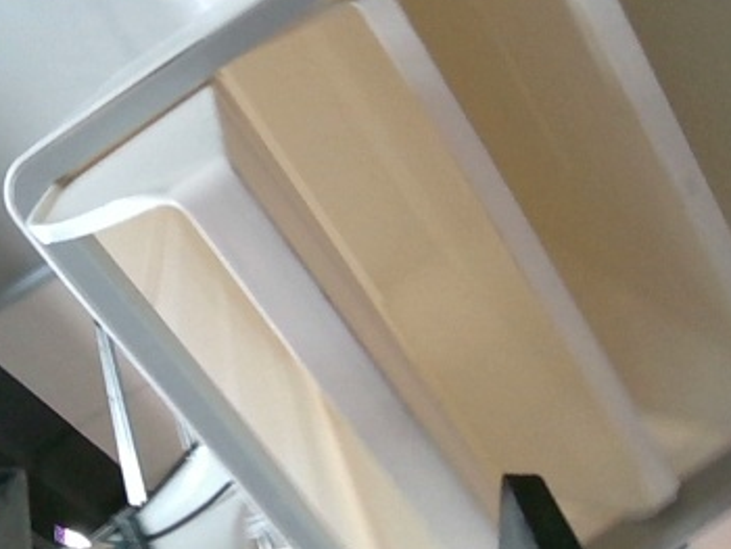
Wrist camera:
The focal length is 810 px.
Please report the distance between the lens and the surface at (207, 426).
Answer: 11.7 inches
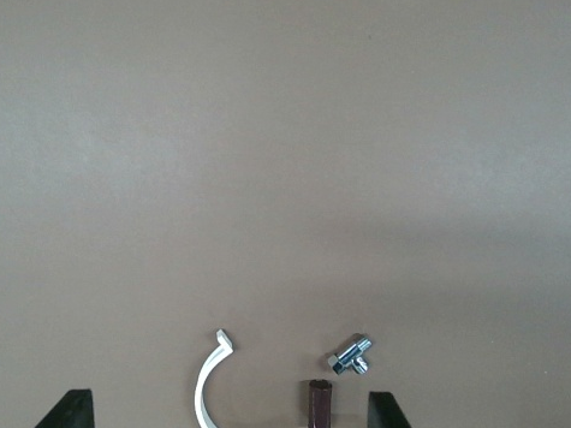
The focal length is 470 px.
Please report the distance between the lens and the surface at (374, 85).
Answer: 23.0 inches
